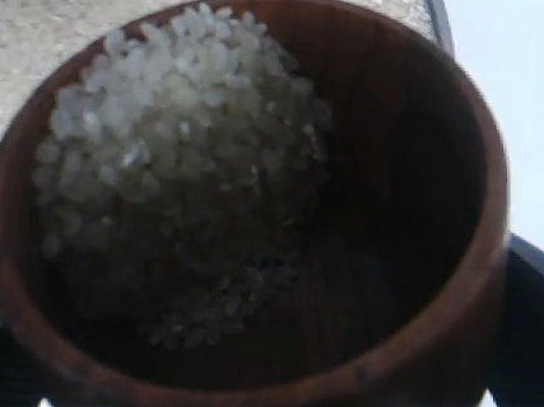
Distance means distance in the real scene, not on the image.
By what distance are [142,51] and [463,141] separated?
55mm

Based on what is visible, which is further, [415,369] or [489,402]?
[489,402]

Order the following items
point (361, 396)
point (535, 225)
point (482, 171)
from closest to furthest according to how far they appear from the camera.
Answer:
point (361, 396) < point (482, 171) < point (535, 225)

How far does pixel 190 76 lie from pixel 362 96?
0.112 feet

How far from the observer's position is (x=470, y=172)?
98mm

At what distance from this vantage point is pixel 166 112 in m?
0.102

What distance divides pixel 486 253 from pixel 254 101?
0.153ft

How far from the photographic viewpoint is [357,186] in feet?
0.433

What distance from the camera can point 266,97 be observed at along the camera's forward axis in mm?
109

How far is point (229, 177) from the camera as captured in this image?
106 millimetres

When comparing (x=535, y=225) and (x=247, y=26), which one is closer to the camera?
(x=247, y=26)

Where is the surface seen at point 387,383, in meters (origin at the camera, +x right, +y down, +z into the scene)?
(0.013, 0.019, 0.071)

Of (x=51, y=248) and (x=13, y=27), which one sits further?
(x=13, y=27)

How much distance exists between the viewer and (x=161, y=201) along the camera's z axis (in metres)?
0.102

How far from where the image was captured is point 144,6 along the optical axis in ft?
0.738

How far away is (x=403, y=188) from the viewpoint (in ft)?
0.403

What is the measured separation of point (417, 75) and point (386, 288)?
0.046 meters

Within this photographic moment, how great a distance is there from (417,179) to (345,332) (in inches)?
1.32

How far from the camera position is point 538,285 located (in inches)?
3.74

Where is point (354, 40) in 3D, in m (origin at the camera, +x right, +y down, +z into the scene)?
(0.015, -0.029, 0.111)

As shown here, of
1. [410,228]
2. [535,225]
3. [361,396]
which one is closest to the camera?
[361,396]

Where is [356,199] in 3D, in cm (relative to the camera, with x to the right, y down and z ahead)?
(1.8, -0.1, 13.4)
